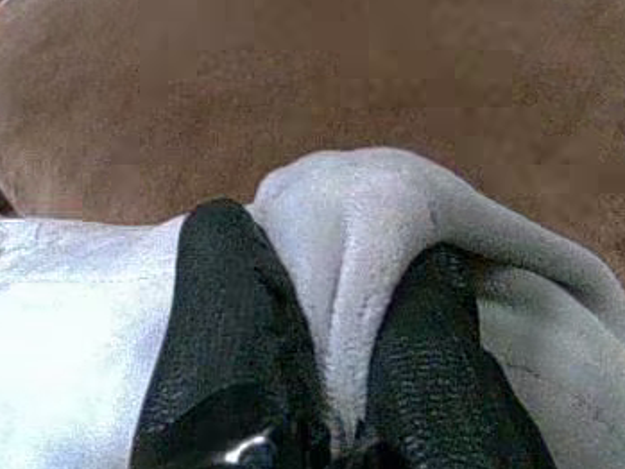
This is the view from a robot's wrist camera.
- the spot at pixel [59, 104] z-depth: 44.8 cm
- the spot at pixel [493, 378] camera distance: 6.5 cm
- the spot at pixel [387, 68] to the spot at pixel [620, 20] dist: 11.2 cm
- camera range to the spot at pixel [52, 358]: 10.9 cm
- estimated depth of the spot at pixel [462, 15]: 37.5 cm
